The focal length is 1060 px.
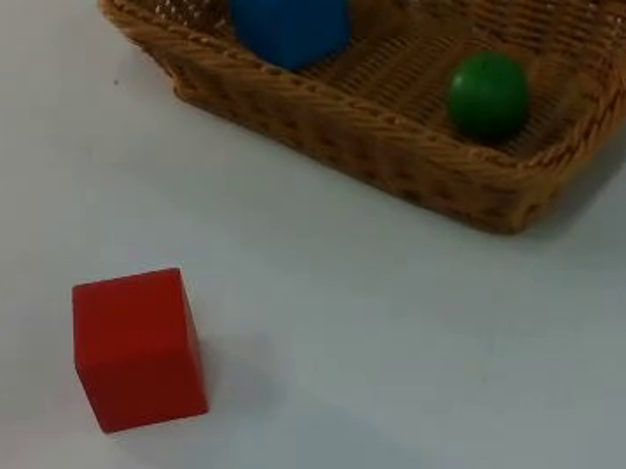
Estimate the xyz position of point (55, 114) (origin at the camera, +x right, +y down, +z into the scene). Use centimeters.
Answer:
(-15.0, -6.9, 64.7)

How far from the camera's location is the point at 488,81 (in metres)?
0.553

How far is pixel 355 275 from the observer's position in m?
0.531

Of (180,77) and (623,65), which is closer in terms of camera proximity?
(623,65)

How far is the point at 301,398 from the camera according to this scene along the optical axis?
478 millimetres

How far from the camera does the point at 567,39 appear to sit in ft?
2.036

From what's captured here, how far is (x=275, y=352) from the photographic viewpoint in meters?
0.499

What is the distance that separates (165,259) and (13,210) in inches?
3.75

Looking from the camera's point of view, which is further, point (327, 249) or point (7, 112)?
point (7, 112)

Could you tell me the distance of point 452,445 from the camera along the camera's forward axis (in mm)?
452

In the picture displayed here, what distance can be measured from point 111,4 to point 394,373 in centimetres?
26.8

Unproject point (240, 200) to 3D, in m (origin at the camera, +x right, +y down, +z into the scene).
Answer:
(-0.039, -0.018, 0.579)

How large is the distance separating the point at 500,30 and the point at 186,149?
0.655 ft

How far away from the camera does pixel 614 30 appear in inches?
23.75

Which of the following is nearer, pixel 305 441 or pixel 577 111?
pixel 305 441

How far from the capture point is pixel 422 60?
2.083 ft

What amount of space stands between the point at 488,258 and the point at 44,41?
0.335 meters

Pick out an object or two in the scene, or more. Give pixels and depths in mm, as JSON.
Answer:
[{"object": "cube", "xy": [139, 350], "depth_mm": 436}, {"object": "basket", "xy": [343, 128], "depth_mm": 533}]
